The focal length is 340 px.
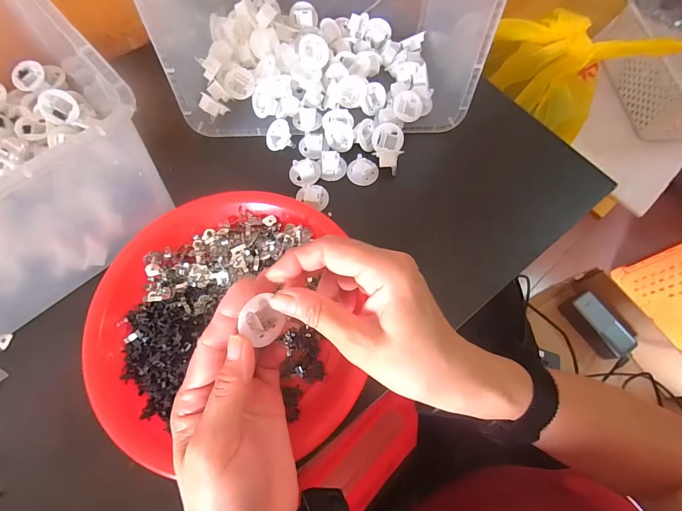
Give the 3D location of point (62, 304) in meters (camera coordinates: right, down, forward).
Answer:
(-0.252, 0.044, 0.304)

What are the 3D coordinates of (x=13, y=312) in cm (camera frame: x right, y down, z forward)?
(-29.0, 5.0, 29.8)

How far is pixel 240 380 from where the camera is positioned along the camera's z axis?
0.186m

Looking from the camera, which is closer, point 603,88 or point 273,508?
point 273,508

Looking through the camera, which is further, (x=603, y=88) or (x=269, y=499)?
(x=603, y=88)

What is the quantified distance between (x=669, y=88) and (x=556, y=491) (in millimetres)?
755

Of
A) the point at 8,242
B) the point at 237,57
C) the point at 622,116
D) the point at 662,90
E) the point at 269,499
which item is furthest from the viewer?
the point at 622,116

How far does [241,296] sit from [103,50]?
42.9cm

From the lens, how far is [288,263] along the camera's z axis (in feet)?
0.671

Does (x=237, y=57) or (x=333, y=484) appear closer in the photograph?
(x=237, y=57)

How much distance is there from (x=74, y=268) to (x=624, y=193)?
913mm

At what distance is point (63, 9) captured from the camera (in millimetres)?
371

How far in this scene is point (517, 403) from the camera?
0.656ft

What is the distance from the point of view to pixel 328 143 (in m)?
0.368

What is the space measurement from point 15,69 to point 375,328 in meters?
0.457

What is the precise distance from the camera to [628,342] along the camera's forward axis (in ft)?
2.148

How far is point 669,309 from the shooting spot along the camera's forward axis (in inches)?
38.39

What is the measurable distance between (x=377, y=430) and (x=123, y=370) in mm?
644

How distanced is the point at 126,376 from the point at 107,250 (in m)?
0.118

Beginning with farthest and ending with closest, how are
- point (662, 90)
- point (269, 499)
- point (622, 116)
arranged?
point (622, 116) > point (662, 90) > point (269, 499)

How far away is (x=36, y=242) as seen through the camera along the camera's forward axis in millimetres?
304

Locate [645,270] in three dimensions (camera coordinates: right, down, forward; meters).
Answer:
(0.925, 0.045, 1.019)

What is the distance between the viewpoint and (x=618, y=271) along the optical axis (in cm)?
111.5
